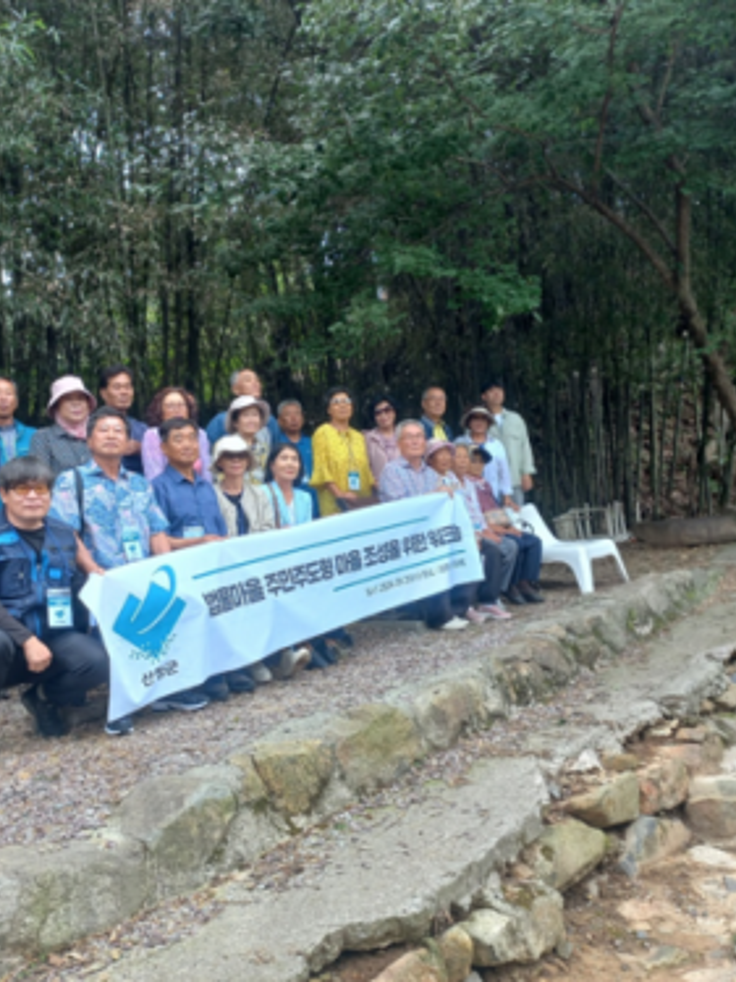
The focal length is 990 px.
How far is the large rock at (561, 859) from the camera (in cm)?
316.8
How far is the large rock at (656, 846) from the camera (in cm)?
357.2
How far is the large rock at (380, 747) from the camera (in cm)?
327.3
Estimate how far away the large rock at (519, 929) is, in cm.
273.6
